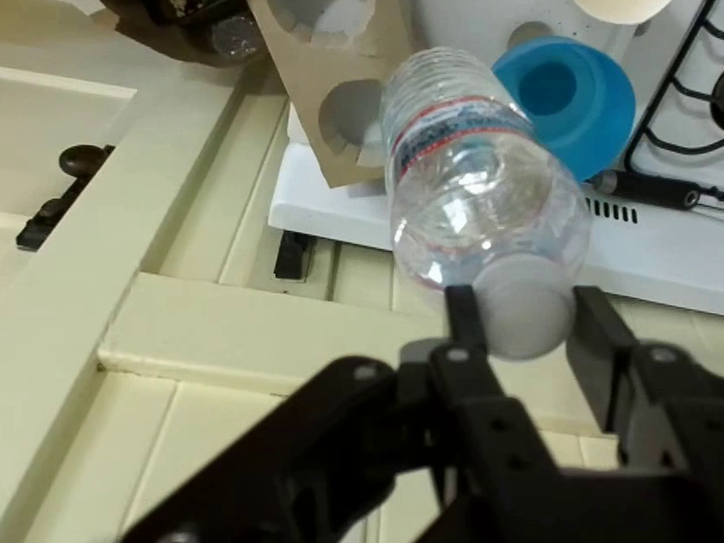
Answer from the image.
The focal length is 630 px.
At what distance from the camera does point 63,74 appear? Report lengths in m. 1.105
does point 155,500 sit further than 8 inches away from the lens yes
